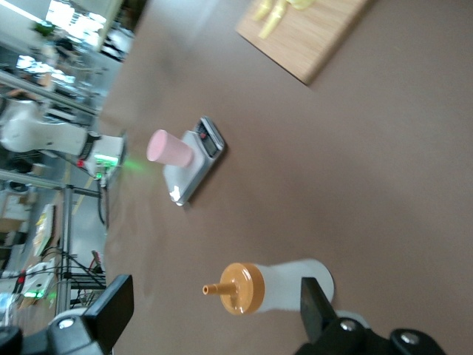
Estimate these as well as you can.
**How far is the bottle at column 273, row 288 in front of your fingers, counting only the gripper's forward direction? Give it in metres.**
Approximately 0.137 m

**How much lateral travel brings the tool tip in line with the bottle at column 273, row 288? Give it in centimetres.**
Right: 5.0 cm

